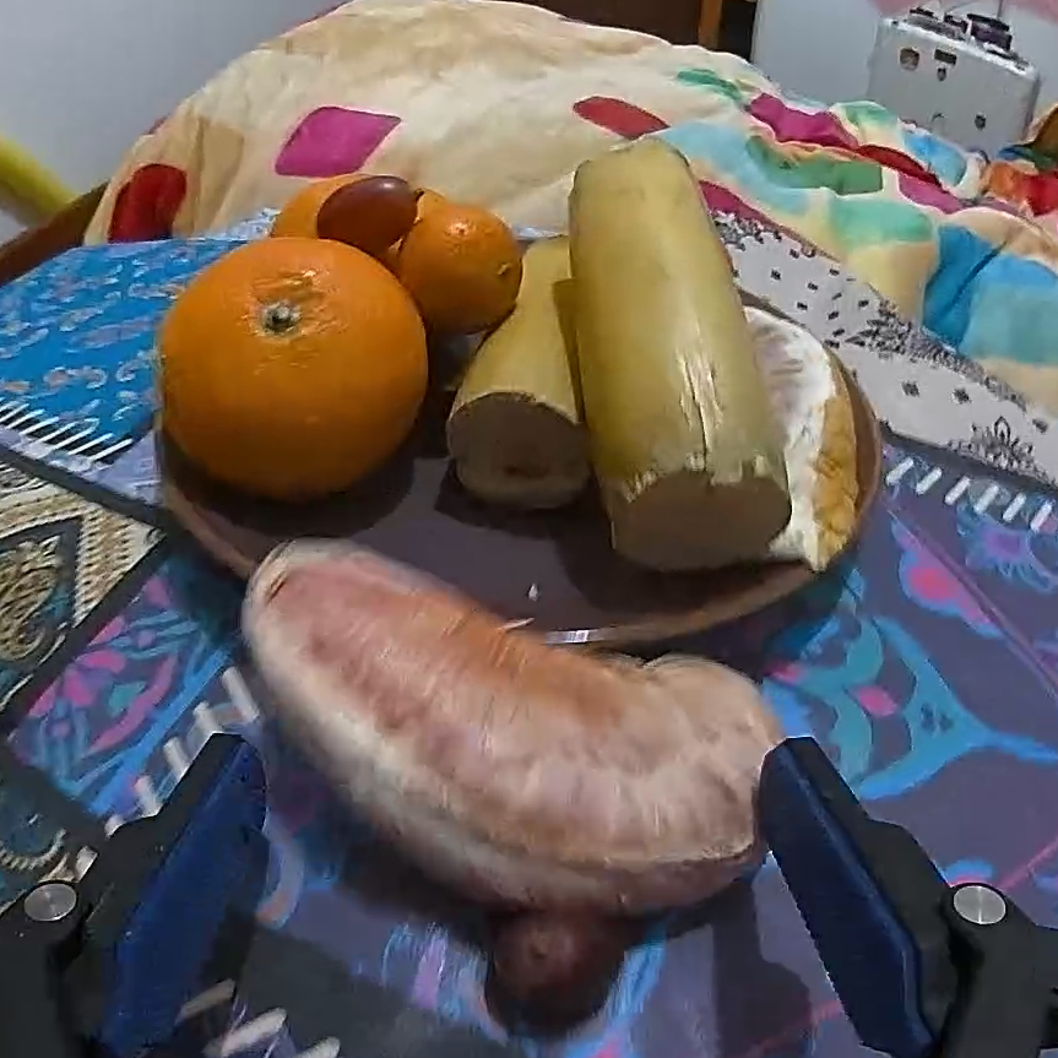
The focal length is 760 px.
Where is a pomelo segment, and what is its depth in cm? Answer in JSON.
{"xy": [515, 727], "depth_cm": 11.0}
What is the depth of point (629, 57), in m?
0.743
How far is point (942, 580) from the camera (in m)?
0.175
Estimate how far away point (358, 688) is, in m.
0.111
